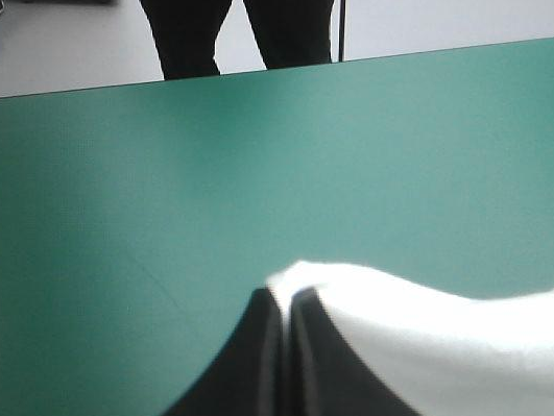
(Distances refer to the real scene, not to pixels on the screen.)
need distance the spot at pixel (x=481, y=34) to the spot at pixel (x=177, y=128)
178.4 centimeters
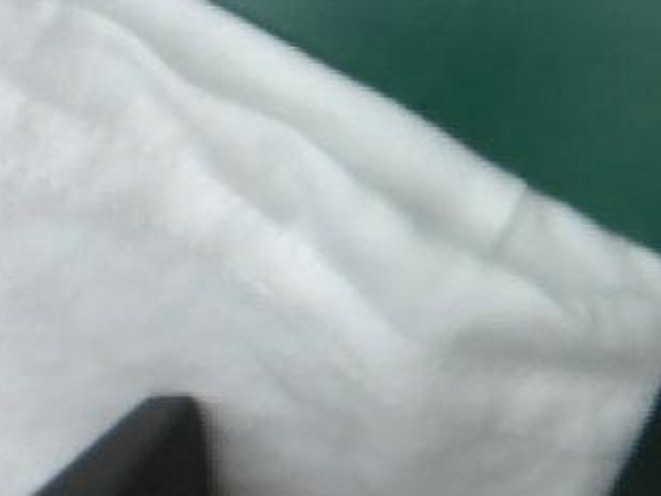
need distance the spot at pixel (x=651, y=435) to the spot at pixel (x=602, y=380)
1.0 centimeters
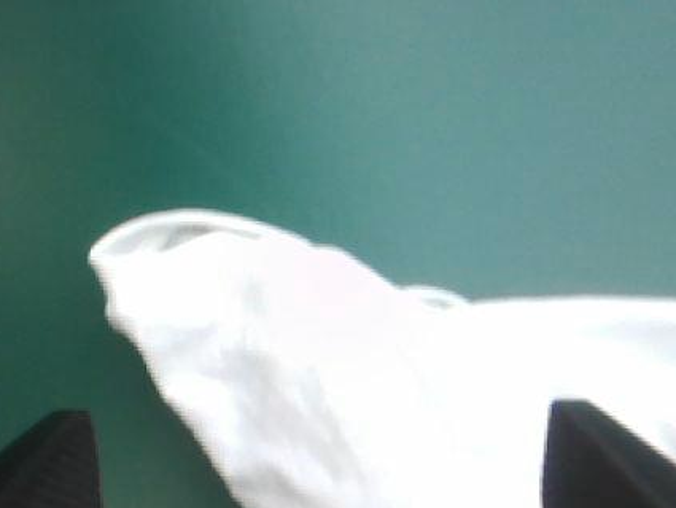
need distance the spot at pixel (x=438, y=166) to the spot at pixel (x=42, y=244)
15.9 centimeters
